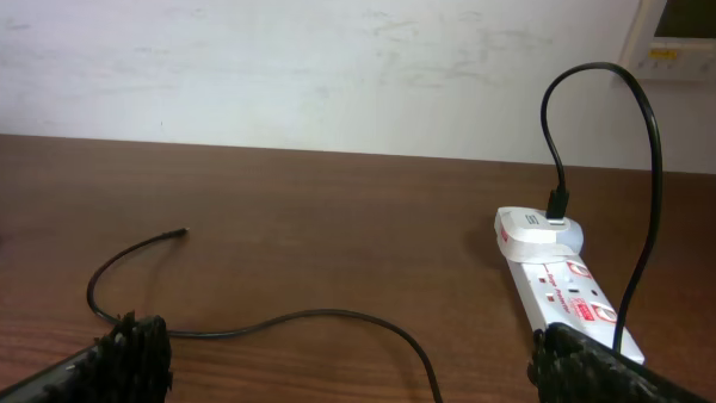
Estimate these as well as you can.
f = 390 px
Let me know whether pixel column 695, row 312 is farther from the camera than 800 millimeters. Answer in JSON. -> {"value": false}
I'm wondering how far pixel column 338, row 320 is from pixel column 695, row 312. In millimetres, please. Roughly is fine. Answer in JSON. -> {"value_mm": 318}
What's nearer the camera in this picture, pixel column 113, row 371 or pixel column 338, row 320? Answer in JSON. -> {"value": "pixel column 113, row 371"}
depth from camera for pixel column 681, row 35
In millimetres, please. Roughly is fine. Answer in JSON. -> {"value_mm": 502}
What's the distance to pixel column 198, row 376 from the camera position? In millimetres, please. Roughly is fine. Answer in JSON. -> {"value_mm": 274}
Note to self: check how much farther pixel column 454, row 167 is from the camera than pixel column 562, row 341. In millimetres, please. Roughly is fine. Answer in JSON. -> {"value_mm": 509}
